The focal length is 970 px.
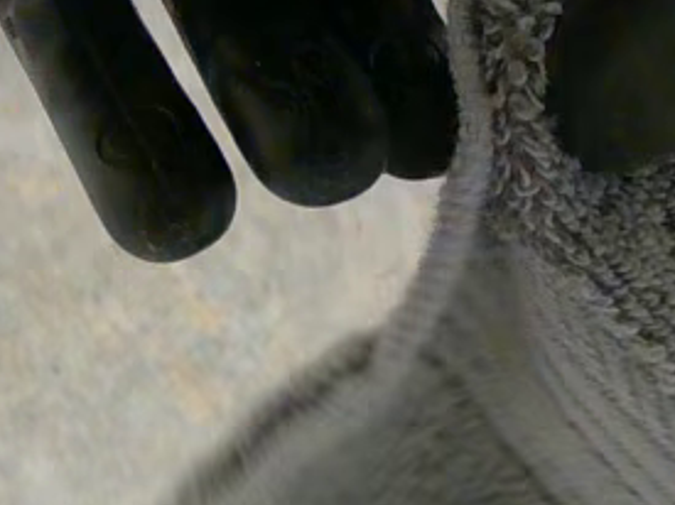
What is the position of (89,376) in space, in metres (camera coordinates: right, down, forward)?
(-0.159, 0.081, 0.650)

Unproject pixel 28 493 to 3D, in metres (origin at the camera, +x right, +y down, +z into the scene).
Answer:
(-0.199, 0.158, 0.656)

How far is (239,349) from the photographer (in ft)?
2.168

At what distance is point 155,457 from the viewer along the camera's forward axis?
0.664 m

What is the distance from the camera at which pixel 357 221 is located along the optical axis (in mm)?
659

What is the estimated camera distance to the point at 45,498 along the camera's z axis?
0.659 metres

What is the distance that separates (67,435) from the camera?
654 millimetres

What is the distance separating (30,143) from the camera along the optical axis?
62.5 cm

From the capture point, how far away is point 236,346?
2.167 feet

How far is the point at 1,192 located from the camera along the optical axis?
24.69 inches

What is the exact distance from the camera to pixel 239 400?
2.184 ft
